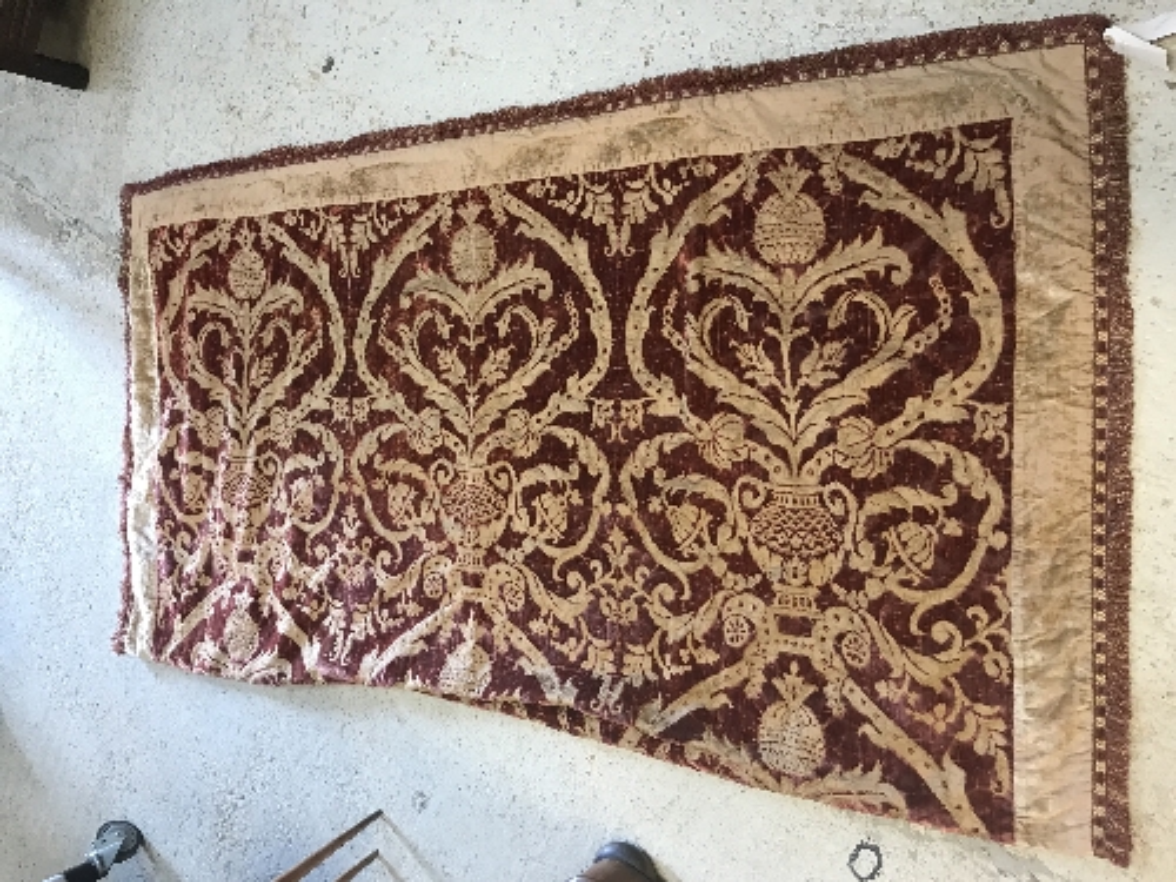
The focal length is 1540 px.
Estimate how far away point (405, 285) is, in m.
3.032
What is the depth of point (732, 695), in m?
2.687
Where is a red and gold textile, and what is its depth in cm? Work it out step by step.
Pixel: (673, 422)
Endpoints: (130, 393), (1125, 450)
Apparent size = √((1125 − 130)² + (450 − 393)²) = 997 px
True size ≈ 175.0 cm
Depth = focal length × true size / apparent size = 1540 × 175.0 / 997 = 270.3 cm
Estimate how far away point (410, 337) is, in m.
3.032
